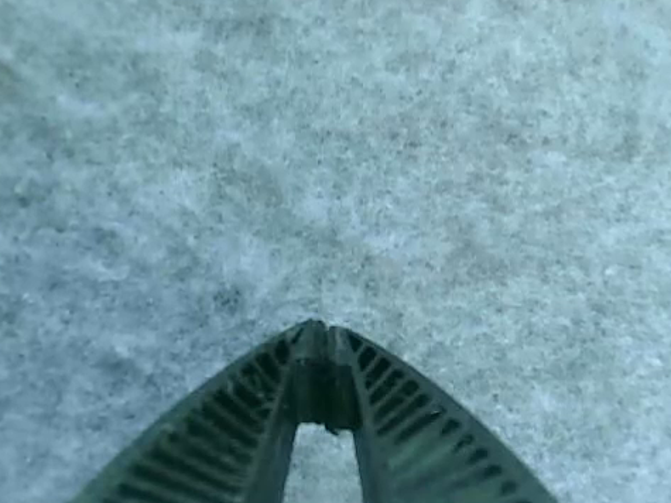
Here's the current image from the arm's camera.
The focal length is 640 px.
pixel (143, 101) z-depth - 15.2 centimeters
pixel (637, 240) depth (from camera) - 15.5 centimeters
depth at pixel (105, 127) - 15.1 centimeters
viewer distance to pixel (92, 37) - 15.4 centimeters
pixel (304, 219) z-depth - 15.0 centimeters
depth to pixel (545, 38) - 16.3 centimeters
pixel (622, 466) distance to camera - 14.6 centimeters
